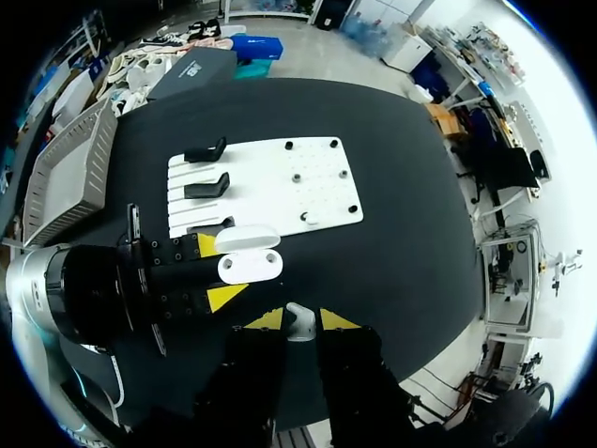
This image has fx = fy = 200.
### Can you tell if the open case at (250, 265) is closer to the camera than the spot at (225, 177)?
Yes.

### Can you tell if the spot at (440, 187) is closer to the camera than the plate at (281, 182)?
No.

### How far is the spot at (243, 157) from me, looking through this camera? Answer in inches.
11.4 in.

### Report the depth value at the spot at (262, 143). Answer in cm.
30.0 cm.

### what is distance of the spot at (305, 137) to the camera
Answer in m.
0.329 m.

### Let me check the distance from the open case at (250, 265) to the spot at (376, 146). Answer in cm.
35.1 cm.

